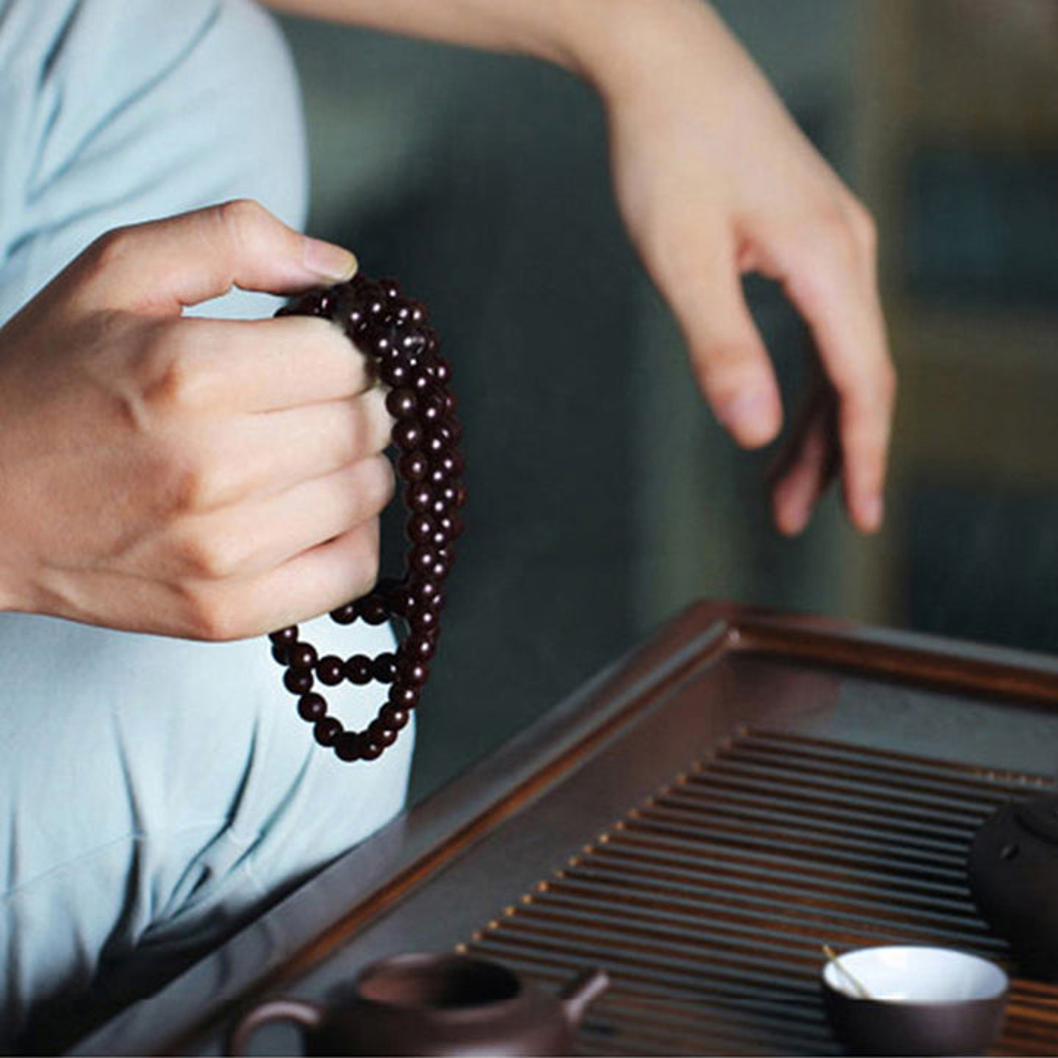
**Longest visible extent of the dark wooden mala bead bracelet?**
Looks like 16.0 cm.

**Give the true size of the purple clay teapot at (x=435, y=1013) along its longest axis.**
It comes to about 11.1 cm.

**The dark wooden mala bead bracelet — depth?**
It's 102.6 cm away.

